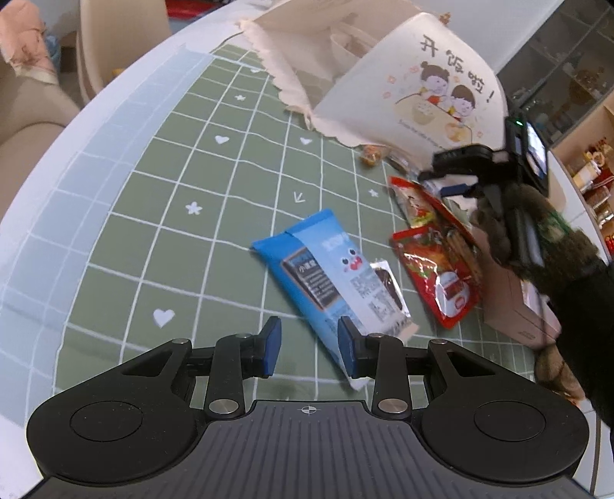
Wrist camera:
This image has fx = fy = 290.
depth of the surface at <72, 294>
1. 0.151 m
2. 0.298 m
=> 1. 0.151 m
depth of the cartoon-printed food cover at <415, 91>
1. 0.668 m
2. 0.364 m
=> 2. 0.364 m
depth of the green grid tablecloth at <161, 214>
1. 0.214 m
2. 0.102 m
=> 1. 0.214 m
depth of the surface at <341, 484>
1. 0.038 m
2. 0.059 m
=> 1. 0.038 m
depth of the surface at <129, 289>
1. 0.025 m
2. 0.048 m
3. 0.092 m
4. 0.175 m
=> 4. 0.175 m
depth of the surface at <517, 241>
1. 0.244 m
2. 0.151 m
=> 1. 0.244 m
